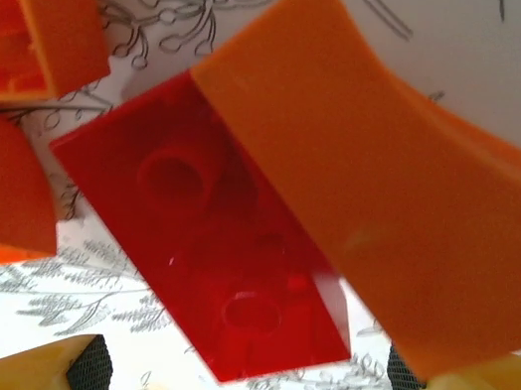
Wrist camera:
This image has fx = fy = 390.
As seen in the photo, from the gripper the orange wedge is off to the right.
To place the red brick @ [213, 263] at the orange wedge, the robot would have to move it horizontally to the right in the image.
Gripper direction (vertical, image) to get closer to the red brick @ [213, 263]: up.
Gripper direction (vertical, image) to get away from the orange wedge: down.
